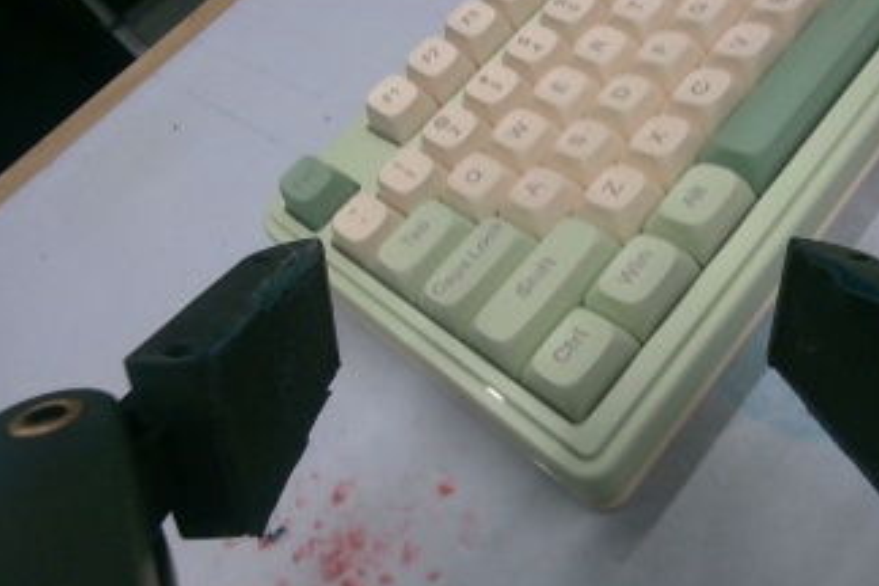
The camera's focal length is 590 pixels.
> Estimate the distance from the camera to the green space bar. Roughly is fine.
14 centimeters
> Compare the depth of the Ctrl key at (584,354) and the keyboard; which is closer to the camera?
The Ctrl key
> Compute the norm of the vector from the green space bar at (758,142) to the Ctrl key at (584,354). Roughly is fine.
7 centimeters
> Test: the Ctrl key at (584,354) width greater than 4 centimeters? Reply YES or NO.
NO
